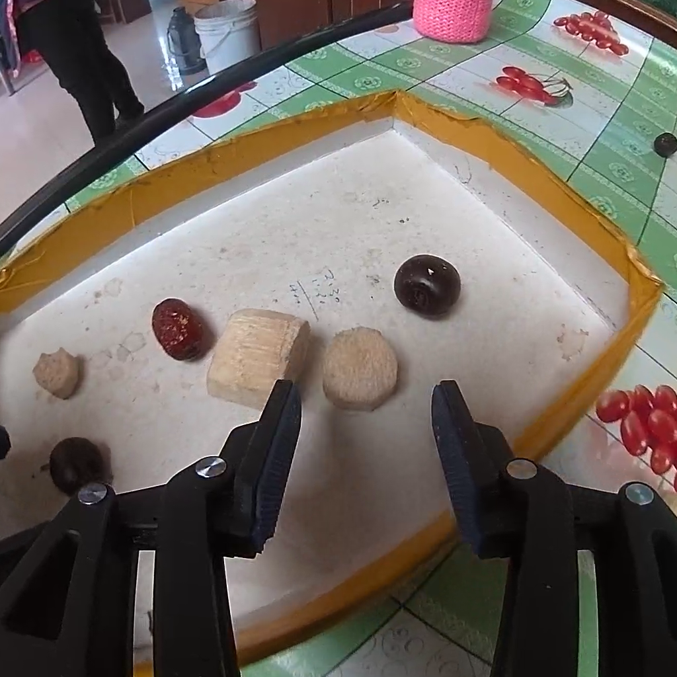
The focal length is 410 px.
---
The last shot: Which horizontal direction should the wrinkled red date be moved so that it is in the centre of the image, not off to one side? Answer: right
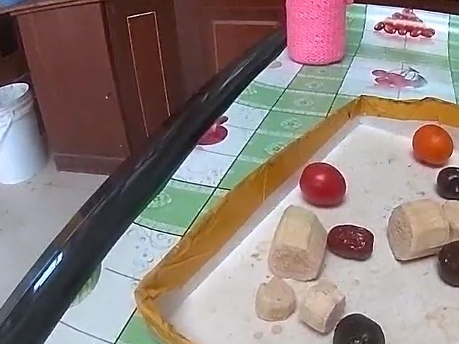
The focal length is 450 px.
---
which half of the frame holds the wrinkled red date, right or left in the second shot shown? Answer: right
